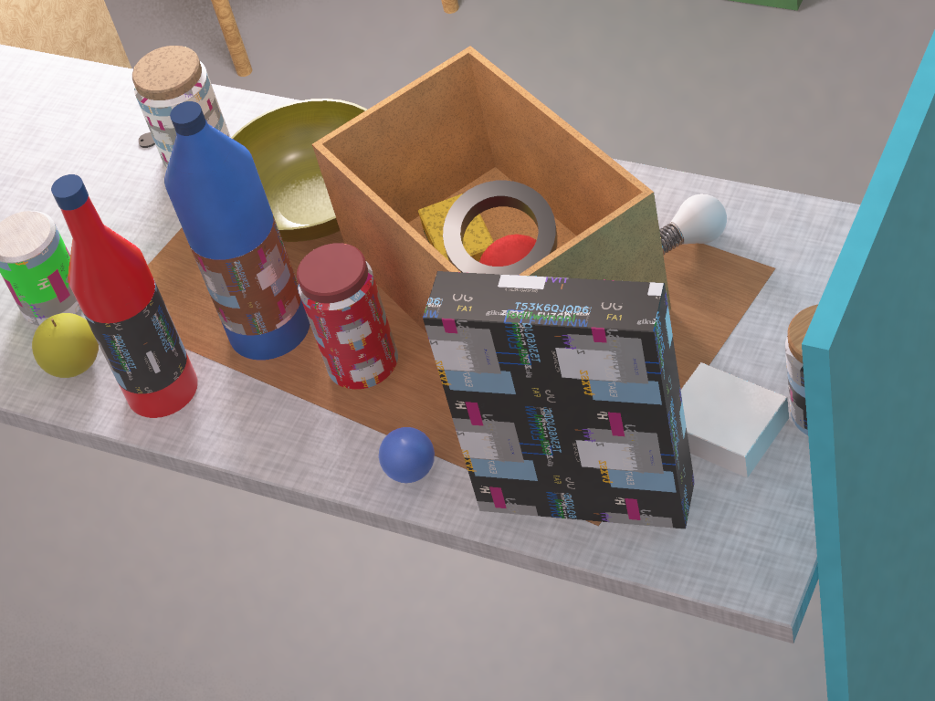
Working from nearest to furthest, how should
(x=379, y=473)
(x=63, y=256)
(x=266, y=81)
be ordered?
1. (x=379, y=473)
2. (x=63, y=256)
3. (x=266, y=81)

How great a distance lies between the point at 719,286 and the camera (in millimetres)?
1988

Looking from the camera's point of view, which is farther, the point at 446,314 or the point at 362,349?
the point at 362,349

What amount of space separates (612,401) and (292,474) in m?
0.396

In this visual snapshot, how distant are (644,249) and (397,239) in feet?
0.787

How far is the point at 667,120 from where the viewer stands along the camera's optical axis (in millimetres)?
3182

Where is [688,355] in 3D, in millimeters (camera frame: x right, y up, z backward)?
(218, -5, -1937)

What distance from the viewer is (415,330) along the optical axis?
202.1 centimetres

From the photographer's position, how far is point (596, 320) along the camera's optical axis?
1611 mm

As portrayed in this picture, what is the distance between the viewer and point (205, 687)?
103.92 inches

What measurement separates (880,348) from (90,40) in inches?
71.74

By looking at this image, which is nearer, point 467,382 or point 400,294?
point 467,382

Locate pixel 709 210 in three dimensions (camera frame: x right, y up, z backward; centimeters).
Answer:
(24.5, 14.2, -199.2)

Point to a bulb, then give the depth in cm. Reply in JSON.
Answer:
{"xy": [695, 223], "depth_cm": 199.3}

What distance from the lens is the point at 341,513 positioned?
191.2cm

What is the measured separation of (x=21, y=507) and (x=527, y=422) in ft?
4.524

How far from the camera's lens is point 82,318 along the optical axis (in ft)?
6.728

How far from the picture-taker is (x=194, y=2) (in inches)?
141.64
